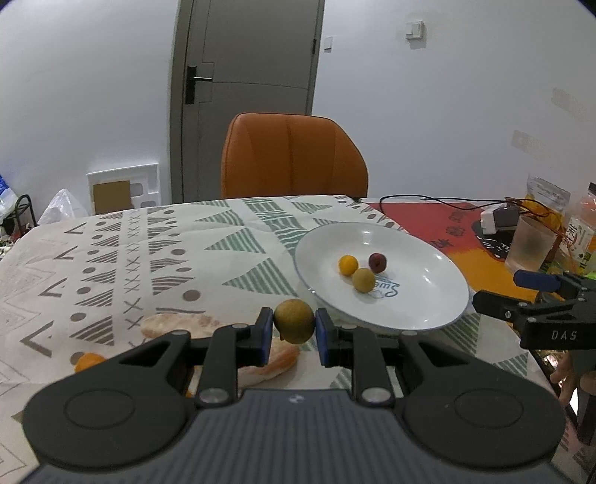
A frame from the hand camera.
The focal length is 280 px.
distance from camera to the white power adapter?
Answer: Roughly 49.9cm.
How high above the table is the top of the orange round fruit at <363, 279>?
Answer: It reaches 2.8cm.
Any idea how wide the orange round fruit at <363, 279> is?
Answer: That'd be about 2.5cm.
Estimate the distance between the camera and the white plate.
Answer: Close to 31.3cm.
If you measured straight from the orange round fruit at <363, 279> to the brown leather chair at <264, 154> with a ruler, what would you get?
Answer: The distance is about 54.6cm.
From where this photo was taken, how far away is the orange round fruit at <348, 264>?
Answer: 31.9cm.
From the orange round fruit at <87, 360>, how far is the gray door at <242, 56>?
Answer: Looks like 167.0cm.
